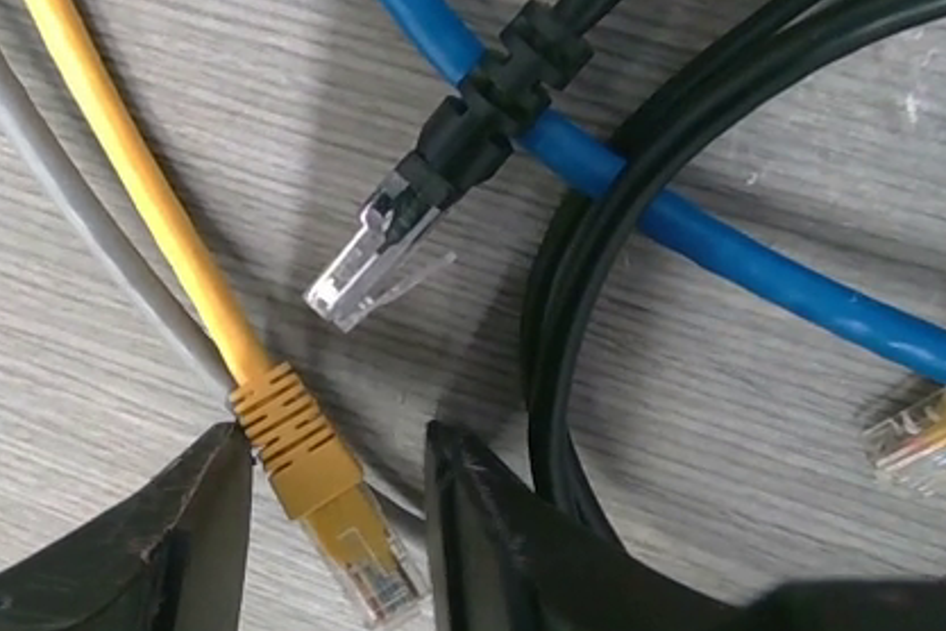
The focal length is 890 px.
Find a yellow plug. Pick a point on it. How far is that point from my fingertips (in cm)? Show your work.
Where the fingertips would meet: at (340, 444), depth ~ 14.9 cm
Yellow plug: at (316, 475), depth ~ 13.7 cm
Forward = object depth - fingertip depth = 13.7 - 14.9 = -1.2 cm
Right of the fingertips ~ -0.3 cm
Down from the fingertips ~ 0.3 cm
Total distance = sqrt(forward**2 + right**2 + down**2) = sqrt((-1.2)**2 + (-0.3)**2 + 0.3**2) = 1.3 cm
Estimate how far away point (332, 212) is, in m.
0.133
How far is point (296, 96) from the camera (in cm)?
12.6
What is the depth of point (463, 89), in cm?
9.9
